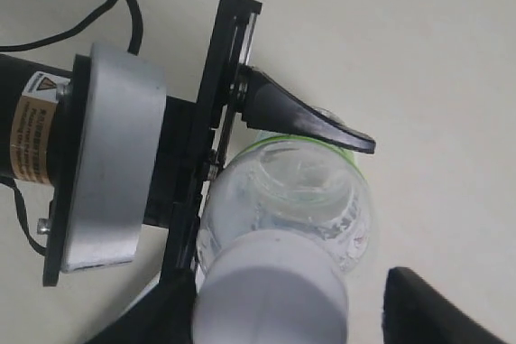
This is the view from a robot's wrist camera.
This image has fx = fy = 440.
To come in line with the gripper, the silver housing @ x=104, y=159 has to travel across the image to the right.
The silver housing @ x=104, y=159, when compared with the small ribbed white plastic cap @ x=271, y=325 in the photo, sits on the left.
The vertical direction in the picture that takes the small ribbed white plastic cap @ x=271, y=325 to the silver housing @ x=104, y=159 is up.
